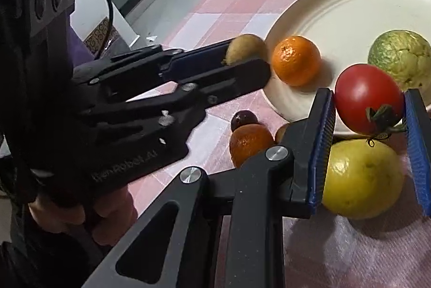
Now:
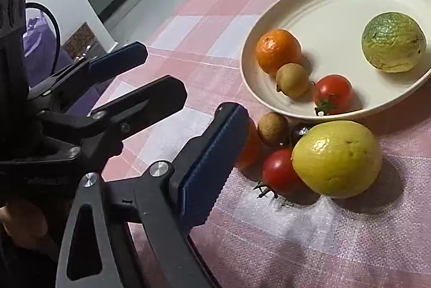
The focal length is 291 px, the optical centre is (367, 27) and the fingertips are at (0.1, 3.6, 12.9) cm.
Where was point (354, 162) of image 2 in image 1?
[373, 186]
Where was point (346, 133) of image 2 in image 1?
[365, 156]
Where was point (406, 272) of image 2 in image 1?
out of view
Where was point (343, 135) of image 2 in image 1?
[363, 159]
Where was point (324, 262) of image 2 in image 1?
[341, 280]
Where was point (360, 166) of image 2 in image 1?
[379, 190]
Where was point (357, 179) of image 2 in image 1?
[376, 202]
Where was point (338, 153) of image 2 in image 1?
[357, 177]
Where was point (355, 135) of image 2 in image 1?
[375, 159]
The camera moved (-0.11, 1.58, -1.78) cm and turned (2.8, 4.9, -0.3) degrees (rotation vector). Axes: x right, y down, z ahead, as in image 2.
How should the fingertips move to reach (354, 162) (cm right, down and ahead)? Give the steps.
Match in image 1: (373, 186)
Lens distortion: too large to triangulate
Depth by eye ≈ 15.4 cm
Right of the camera ≈ -0.7 cm
Down from the camera ≈ 7.7 cm
Offset = (right, down, depth) - fingertips = (-0.7, 7.7, 15.4) - (0.1, 3.6, 12.9) = (-0.8, 4.1, 2.5) cm
Would the fingertips close on that exact spot? no
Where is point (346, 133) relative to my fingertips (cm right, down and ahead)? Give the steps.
Match in image 1: (365, 156)
Lens distortion: too large to triangulate
Depth by eye ≈ 16.4 cm
Right of the camera ≈ -1.2 cm
Down from the camera ≈ 6.2 cm
Offset = (right, down, depth) - fingertips = (-1.2, 6.2, 16.4) - (0.1, 3.6, 12.9) = (-1.3, 2.6, 3.5) cm
Would the fingertips close on that exact spot? no
